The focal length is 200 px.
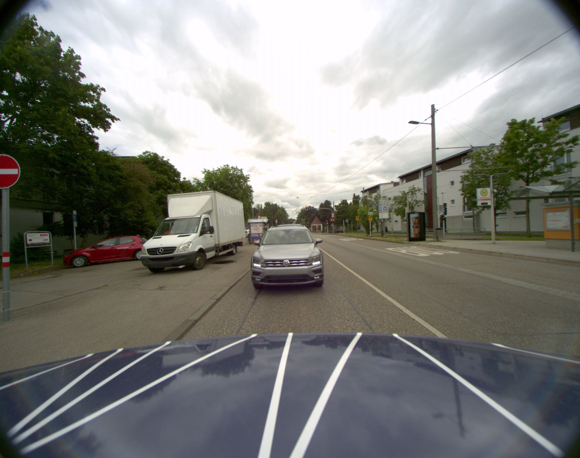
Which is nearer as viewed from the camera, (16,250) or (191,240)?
(191,240)

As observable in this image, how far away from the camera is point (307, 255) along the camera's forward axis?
4.99 m

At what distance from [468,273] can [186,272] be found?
34.2 ft

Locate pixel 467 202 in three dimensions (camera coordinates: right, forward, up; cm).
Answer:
(2054, 2378, 329)

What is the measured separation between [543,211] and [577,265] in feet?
12.5

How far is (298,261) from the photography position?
182 inches

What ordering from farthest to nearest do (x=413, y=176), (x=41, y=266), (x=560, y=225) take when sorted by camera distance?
1. (x=413, y=176)
2. (x=41, y=266)
3. (x=560, y=225)

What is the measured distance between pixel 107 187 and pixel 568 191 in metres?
22.5

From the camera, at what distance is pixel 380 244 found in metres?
17.3

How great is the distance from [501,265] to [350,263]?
18.1ft

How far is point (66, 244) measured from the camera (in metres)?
17.3

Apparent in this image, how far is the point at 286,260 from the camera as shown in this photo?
15.5 ft

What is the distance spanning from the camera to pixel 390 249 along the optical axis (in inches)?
555

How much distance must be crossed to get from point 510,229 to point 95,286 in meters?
35.3

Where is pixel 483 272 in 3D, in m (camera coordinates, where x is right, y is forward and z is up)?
(6.52, 6.90, -1.41)

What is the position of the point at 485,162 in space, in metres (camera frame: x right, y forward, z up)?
(20.81, 21.79, 7.31)

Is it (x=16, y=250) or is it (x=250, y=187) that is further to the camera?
(x=250, y=187)

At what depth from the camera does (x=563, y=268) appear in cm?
661

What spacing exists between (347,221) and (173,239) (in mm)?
55007

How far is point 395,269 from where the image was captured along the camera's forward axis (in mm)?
7851

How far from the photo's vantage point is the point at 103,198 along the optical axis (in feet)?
41.7

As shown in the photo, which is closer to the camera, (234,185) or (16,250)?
(16,250)

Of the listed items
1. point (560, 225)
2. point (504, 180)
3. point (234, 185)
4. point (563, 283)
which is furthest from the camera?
point (234, 185)
